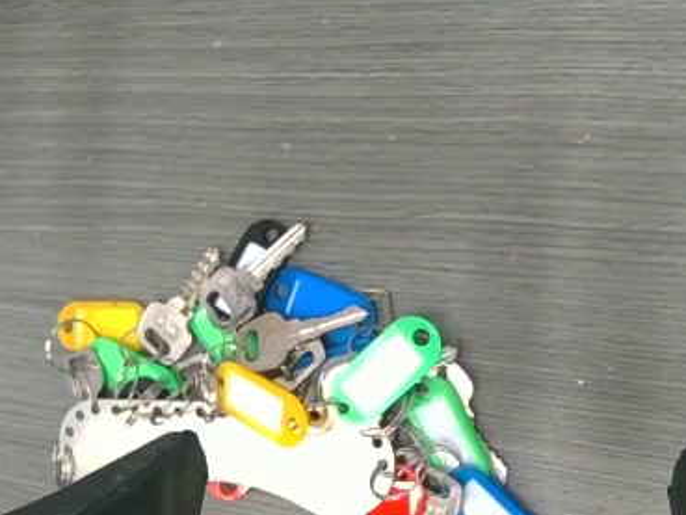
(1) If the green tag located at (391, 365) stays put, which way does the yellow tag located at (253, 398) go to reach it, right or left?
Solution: right
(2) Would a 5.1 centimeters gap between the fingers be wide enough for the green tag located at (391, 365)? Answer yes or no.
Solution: yes
